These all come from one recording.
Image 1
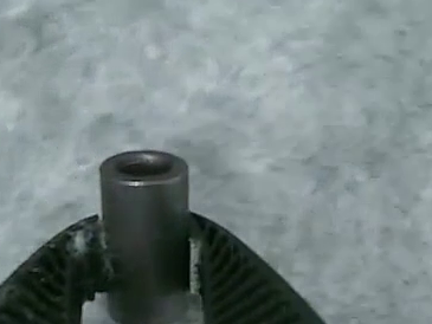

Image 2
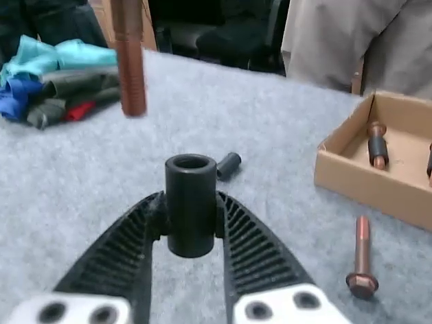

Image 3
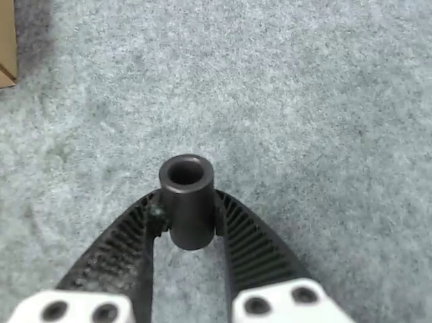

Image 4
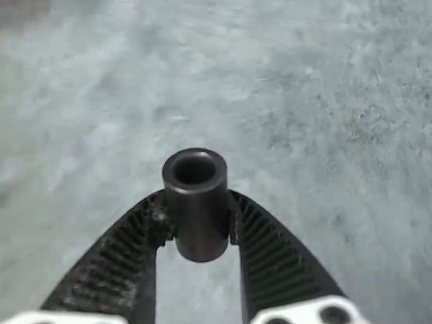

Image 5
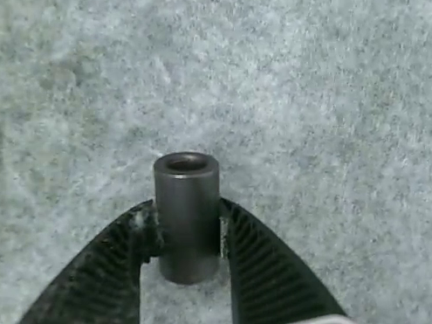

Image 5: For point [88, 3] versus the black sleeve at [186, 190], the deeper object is point [88, 3].
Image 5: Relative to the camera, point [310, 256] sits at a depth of 15.0 cm.
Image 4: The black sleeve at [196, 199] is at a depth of 10.5 cm.
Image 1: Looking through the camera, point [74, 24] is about 13.3 cm away.
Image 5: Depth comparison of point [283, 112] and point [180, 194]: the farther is point [283, 112].
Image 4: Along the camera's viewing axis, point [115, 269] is 9.3 cm out.
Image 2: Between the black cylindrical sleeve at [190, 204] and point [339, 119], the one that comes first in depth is the black cylindrical sleeve at [190, 204].
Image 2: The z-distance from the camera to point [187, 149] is 38.6 cm.
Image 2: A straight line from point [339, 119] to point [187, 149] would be 19.8 cm long.
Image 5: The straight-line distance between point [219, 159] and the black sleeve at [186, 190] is 3.7 cm.
